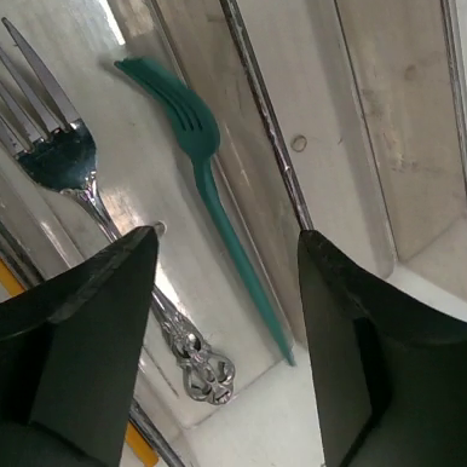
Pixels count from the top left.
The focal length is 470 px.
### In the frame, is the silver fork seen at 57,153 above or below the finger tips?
The silver fork seen at 57,153 appears above the finger tips in the frame.

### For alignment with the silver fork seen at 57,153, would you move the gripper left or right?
left

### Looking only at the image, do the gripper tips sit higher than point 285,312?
Yes.

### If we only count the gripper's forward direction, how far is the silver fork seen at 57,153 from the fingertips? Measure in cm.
3.4 centimetres along the approach axis.

